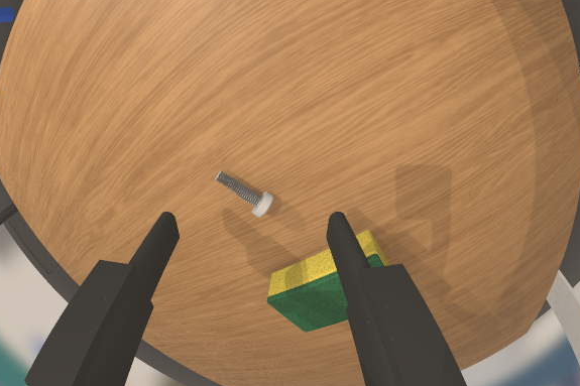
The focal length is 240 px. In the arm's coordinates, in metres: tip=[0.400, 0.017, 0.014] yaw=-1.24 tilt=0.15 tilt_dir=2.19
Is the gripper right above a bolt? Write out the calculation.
Bolt: at (247, 193)
Going straight down, the gripper lands at: (260, 199)
Error right in the image ≈ -0.009 m
Error up in the image ≈ 0.004 m
Image right, in the arm's axes = (cos(yaw), sin(yaw)) = (cos(-1.24), sin(-1.24)) = (0.325, -0.946)
Image up, in the arm's axes = (-sin(yaw), cos(yaw)) = (0.946, 0.325)
Move = error right × image right + error up × image up = -0.009 × (0.325, -0.946) + 0.004 × (0.946, 0.325) = (0.001, 0.010) m
Target = tip + move = (0.400, 0.017) + (0.001, 0.010) = (0.401, 0.027) m
Length of the move = √(0.001² + 0.010²) = 0.010 m
Lined up (within 0.02 m)? 0.010 < 0.02, so yes
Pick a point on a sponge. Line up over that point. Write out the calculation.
Sponge: at (317, 287)
Going straight down, the gripper lands at: (260, 199)
Error right in the image ≈ 0.047 m
Error up in the image ≈ -0.063 m
Image right, in the arm's axes = (cos(yaw), sin(yaw)) = (cos(-1.24), sin(-1.24)) = (0.325, -0.946)
Image up, in the arm's axes = (-sin(yaw), cos(yaw)) = (0.946, 0.325)
Move = error right × image right + error up × image up = 0.047 × (0.325, -0.946) + (-0.063) × (0.946, 0.325) = (-0.044, -0.065) m
Target = tip + move = (0.400, 0.017) + (-0.044, -0.065) = (0.356, -0.048) m
Length of the move = √((-0.044)² + (-0.065)²) = 0.078 m
Lined up to begin with (within 0.02 m)? 0.078 ≥ 0.02, so no
